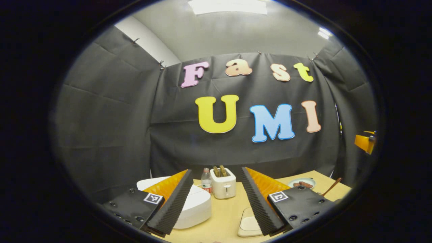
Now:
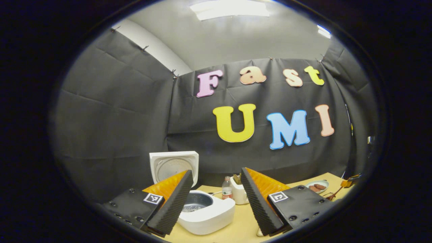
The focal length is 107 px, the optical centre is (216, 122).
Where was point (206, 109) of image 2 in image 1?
[189, 99]
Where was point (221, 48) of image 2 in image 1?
[213, 41]
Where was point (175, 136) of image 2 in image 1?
[157, 125]
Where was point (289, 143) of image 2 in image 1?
[272, 137]
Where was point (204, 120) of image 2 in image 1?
[187, 110]
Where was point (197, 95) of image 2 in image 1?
[182, 85]
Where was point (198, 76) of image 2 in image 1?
[184, 67]
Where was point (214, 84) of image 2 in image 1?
[199, 75]
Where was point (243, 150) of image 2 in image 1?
[224, 141]
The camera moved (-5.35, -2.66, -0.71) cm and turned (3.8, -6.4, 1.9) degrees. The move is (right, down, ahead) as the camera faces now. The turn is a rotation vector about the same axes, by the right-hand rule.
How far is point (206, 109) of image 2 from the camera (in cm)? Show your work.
Same point in image 1: (189, 99)
Lens distortion: small
With the camera's turn undone = (189, 99) rotated by (-3.8, 6.4, -1.9) degrees = (201, 107)
Parallax in x = 201 - 206 = -5 px, too small to triangulate
Depth by eye: about 97.2 cm
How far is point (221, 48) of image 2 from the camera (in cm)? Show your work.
Same point in image 1: (213, 41)
Lens distortion: too large to triangulate
Depth by eye: about 214.5 cm
